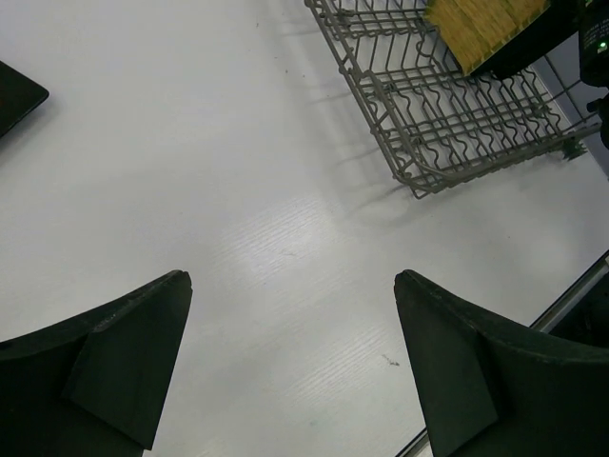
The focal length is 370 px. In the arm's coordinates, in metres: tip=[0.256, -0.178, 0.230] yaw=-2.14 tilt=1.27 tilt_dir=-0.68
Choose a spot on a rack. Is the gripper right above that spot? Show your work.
Rack: pixel (428, 114)
Where the gripper would land: (225, 331)
Error right in the picture ≈ 0.256 m
Error up in the picture ≈ 0.296 m
Picture right, in the arm's axes = (cos(yaw), sin(yaw)) = (cos(-2.14), sin(-2.14)) = (-0.539, -0.842)
Picture up, in the arm's axes = (-sin(yaw), cos(yaw)) = (0.842, -0.539)
Move = error right × picture right + error up × picture up = 0.256 × (-0.539, -0.842) + 0.296 × (0.842, -0.539) = (0.111, -0.375) m
Target = tip + move = (0.256, -0.178) + (0.111, -0.375) = (0.367, -0.553) m
Length of the move = √(0.111² + (-0.375)²) = 0.391 m
Lined up (within 0.02 m)? 0.391 ≥ 0.02, so no
